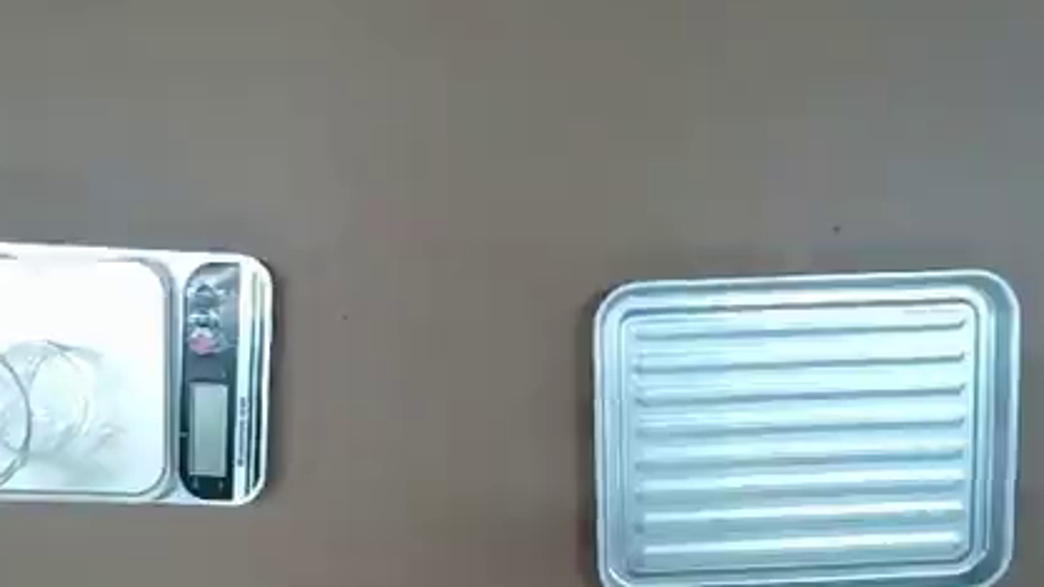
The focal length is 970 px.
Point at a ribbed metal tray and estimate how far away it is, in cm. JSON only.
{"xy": [810, 435], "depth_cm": 59.4}
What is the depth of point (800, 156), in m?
0.579
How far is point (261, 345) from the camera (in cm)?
57.1
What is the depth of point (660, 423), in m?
0.591
